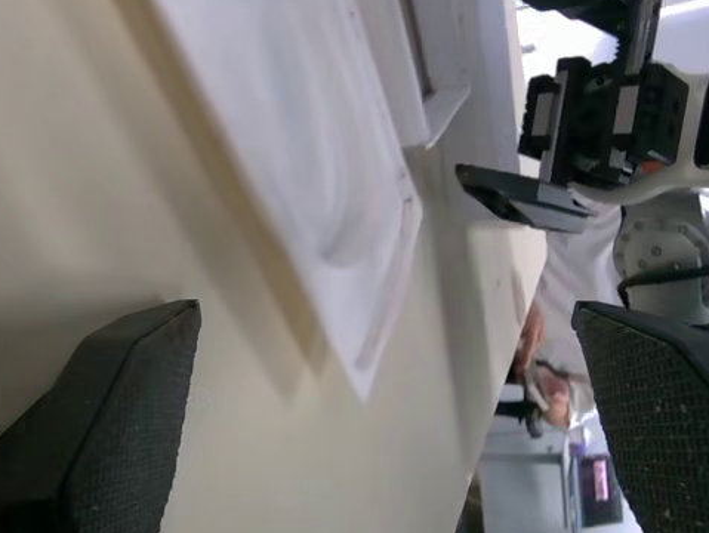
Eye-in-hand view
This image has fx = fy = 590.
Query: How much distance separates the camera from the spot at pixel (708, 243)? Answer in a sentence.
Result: I'd estimate 0.305 m.
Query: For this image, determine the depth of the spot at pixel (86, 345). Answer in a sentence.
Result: That's 0.076 m.
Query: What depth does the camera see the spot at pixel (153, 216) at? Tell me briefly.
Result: Somewhere near 0.098 m.
